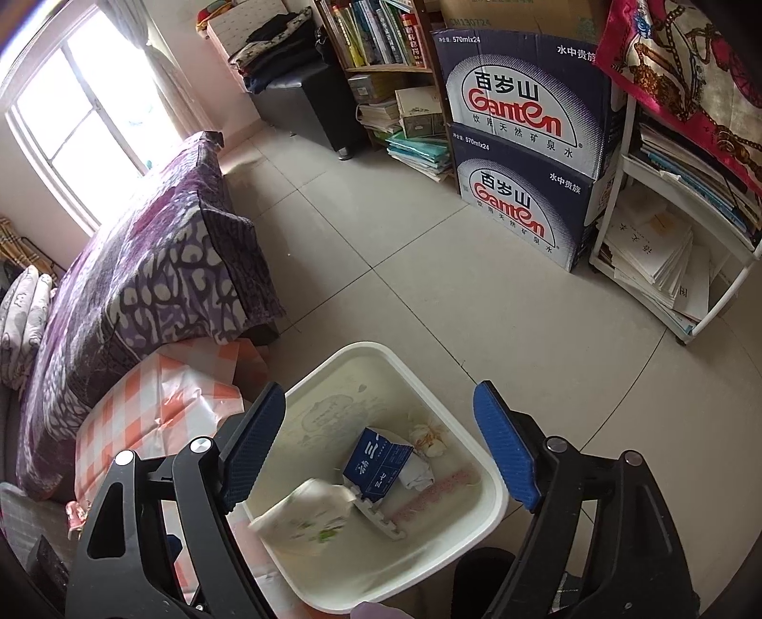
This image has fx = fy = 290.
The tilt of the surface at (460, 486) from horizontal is 4°.
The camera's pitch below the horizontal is 54°.
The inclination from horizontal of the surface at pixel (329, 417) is 87°.
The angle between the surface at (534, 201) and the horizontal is 90°.
